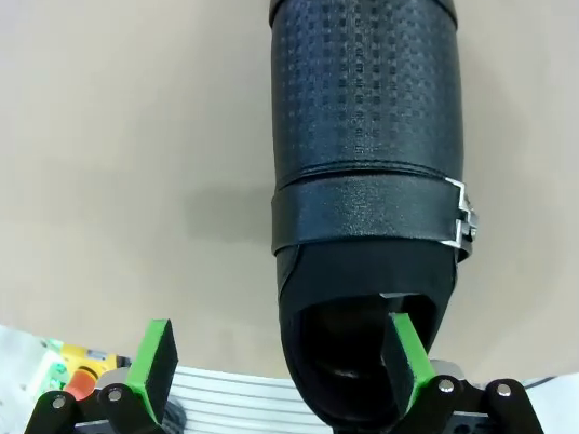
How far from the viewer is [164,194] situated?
22.2 centimetres

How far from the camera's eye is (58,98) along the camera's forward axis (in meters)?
0.196

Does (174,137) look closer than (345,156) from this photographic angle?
No

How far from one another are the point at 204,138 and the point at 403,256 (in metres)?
0.128

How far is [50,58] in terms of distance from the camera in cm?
18.5

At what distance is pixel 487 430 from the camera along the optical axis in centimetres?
8.4

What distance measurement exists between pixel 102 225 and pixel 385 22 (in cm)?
20.4

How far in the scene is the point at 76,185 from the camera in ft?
0.730

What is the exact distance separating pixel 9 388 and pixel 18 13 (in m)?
0.466

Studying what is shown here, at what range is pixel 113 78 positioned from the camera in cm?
19.1

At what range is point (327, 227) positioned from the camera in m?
0.131

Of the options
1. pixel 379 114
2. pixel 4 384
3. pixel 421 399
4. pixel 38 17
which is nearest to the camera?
pixel 421 399

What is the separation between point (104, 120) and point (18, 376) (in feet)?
1.417

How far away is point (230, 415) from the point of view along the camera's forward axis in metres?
0.544

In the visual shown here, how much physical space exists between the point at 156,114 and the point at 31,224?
13.2 cm

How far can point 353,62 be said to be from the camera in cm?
13.1

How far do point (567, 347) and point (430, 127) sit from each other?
0.280 metres

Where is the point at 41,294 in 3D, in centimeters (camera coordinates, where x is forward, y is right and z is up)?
(26.8, -19.9, -6.3)

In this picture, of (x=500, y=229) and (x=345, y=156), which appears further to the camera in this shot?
(x=500, y=229)

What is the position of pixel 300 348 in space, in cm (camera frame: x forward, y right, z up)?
(15.5, 0.5, -5.4)

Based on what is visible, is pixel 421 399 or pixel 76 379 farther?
pixel 76 379

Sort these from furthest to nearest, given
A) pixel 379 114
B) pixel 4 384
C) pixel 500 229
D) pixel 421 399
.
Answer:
pixel 4 384
pixel 500 229
pixel 379 114
pixel 421 399

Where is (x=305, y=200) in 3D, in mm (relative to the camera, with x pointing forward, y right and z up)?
(137, 5, 6)
